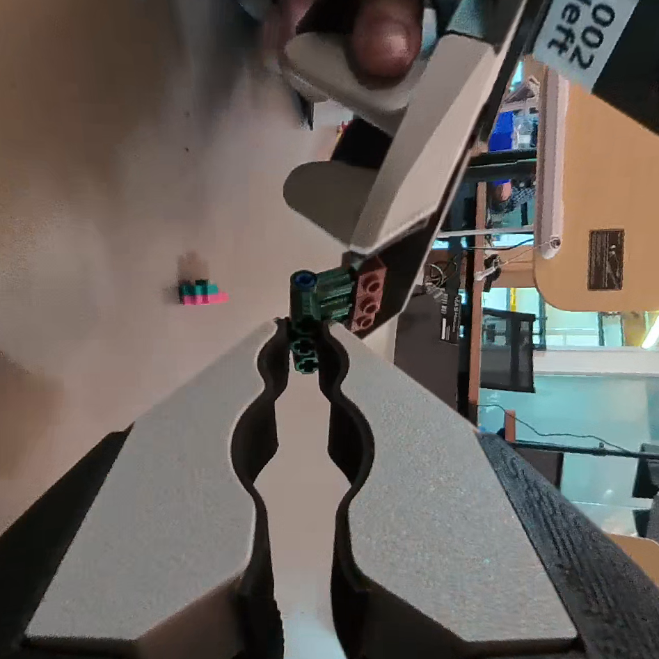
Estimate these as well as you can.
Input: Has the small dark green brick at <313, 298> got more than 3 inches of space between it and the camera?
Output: Yes.
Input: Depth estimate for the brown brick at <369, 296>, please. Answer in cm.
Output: That's 15.6 centimeters.
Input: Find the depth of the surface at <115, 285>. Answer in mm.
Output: Estimated at 154 millimeters.
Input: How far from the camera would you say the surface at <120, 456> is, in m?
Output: The surface at <120, 456> sits about 0.088 meters away.
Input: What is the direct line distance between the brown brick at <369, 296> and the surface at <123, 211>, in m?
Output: About 0.073 meters apart.
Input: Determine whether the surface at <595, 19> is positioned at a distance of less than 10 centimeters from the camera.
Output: No.
